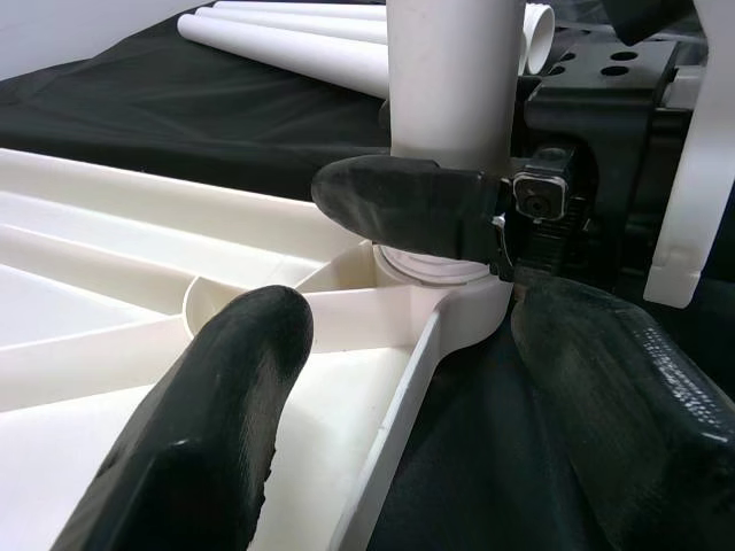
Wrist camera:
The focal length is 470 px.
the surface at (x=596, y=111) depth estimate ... 0.102m.
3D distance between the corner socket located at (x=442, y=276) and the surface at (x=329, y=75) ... 0.255m.
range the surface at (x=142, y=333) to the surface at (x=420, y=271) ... 0.099m.
